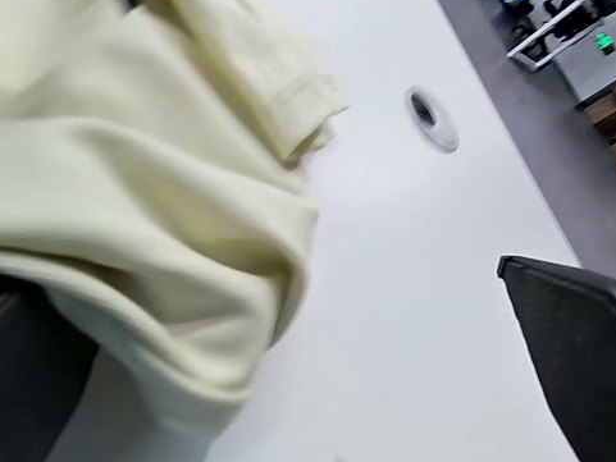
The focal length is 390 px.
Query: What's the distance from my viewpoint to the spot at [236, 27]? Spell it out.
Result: Fifteen centimetres
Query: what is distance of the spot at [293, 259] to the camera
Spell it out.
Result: Ten centimetres
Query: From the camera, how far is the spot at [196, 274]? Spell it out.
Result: Seven centimetres
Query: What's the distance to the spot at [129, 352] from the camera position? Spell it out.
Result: Seven centimetres
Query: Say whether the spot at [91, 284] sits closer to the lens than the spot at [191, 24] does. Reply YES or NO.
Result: YES
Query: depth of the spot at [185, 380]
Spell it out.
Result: Seven centimetres
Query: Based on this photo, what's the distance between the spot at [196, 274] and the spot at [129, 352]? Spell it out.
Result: Two centimetres
